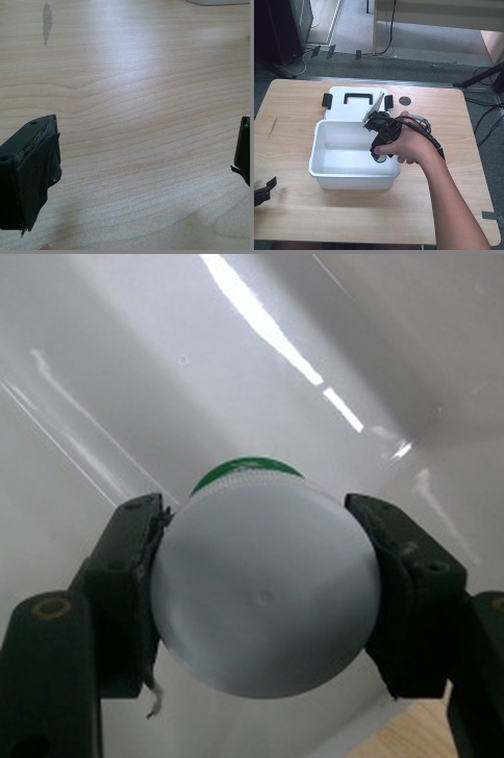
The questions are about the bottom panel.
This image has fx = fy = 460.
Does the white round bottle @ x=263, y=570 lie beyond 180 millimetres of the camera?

no

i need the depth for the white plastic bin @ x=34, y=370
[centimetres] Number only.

21.5

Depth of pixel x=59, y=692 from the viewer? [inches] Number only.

2.0

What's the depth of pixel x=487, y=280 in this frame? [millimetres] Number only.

155

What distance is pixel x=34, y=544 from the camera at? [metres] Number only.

0.159

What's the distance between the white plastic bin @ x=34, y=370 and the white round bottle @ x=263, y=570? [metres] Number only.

0.189

